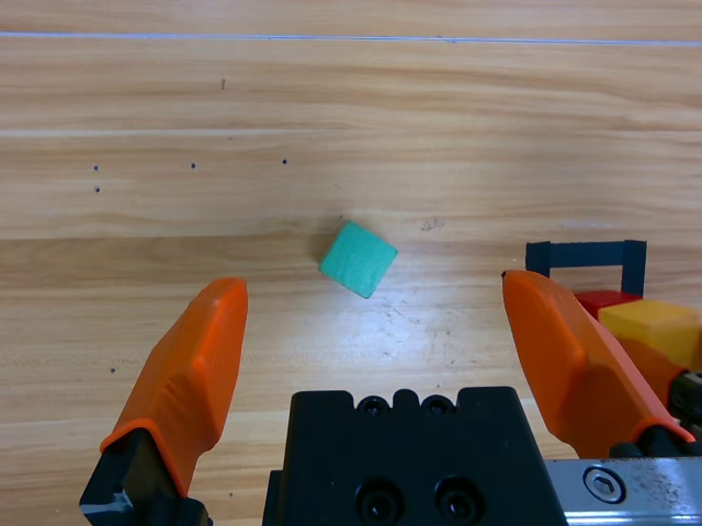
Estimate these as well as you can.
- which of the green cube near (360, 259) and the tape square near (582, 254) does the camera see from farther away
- the tape square
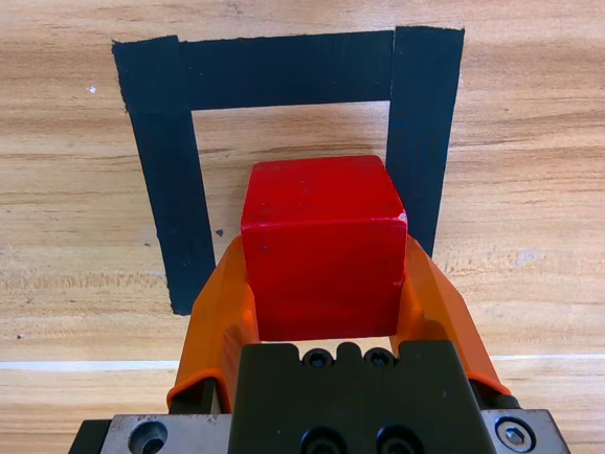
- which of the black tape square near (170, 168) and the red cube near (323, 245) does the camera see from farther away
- the black tape square
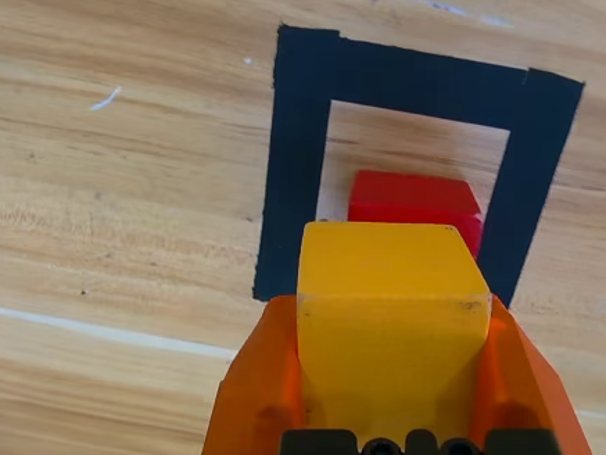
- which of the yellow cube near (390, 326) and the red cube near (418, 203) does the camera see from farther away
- the red cube
